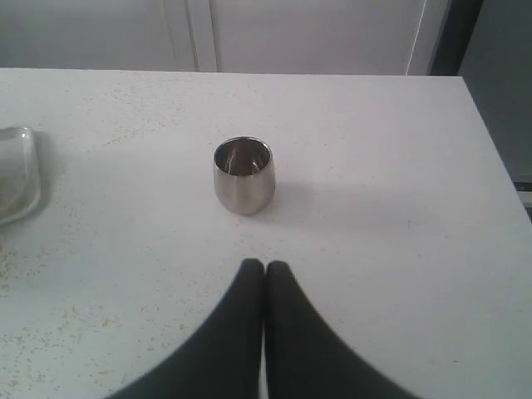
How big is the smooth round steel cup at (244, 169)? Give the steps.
Actual size ≈ 9.2 cm
Edges: (244, 137), (244, 214)
Size in pixels = 214 − 137 = 77 px
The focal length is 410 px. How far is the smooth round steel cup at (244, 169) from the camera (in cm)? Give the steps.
Distance from the camera = focal length × actual size / size in pixels = 410 × 9.2 / 77 = 49.0 cm
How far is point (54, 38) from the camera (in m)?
1.151
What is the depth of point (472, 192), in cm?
51.3
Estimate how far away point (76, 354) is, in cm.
39.2
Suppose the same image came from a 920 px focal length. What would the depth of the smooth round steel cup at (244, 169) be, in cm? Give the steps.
Distance from the camera = focal length × actual size / size in pixels = 920 × 9.2 / 77 = 109.9 cm
